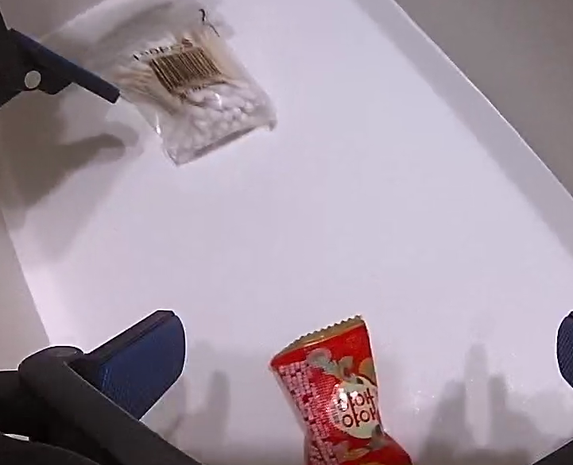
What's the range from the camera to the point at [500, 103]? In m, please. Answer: Roughly 0.263 m.
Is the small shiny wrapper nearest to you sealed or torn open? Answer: It looks sealed, with its crimped top edge still intact.
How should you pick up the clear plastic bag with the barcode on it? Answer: I should grip it gently, so that the thin plastic doesn't tear and the sticks inside don't get bent.
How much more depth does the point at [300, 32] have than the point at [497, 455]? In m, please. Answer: Roughly 0.083 m.
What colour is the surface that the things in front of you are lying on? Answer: It's white, with a slight lilac tint in this light.
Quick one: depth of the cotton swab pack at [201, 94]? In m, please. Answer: Roughly 0.267 m.
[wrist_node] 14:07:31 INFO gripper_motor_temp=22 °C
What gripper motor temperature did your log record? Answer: The log recorded a gripper motor temperature of 22 °C.
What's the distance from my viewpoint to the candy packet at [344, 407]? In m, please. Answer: Roughly 0.219 m.
